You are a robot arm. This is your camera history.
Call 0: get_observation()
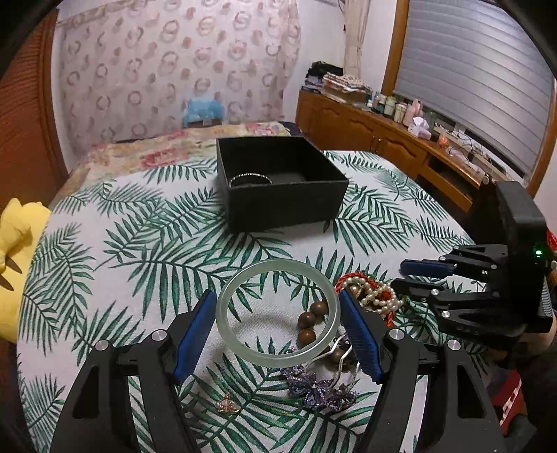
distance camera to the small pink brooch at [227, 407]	10.2 centimetres
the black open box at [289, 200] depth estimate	20.9 centimetres
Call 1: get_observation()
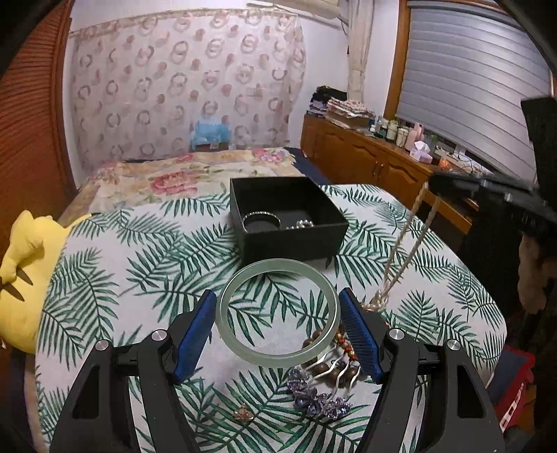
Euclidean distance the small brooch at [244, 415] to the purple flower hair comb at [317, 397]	6.0 centimetres
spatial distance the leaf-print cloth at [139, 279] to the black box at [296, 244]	19.2 centimetres
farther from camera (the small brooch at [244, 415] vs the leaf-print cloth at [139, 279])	the leaf-print cloth
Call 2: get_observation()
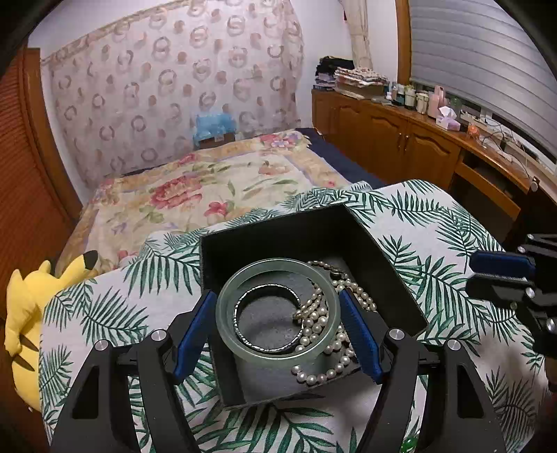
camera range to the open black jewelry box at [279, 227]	17.7 centimetres
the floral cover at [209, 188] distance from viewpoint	88.1 centimetres
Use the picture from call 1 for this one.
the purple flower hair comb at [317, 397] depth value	13.4 centimetres
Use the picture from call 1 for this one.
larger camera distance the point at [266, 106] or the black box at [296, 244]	the point at [266, 106]
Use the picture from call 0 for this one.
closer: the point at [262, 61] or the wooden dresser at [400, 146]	the wooden dresser at [400, 146]
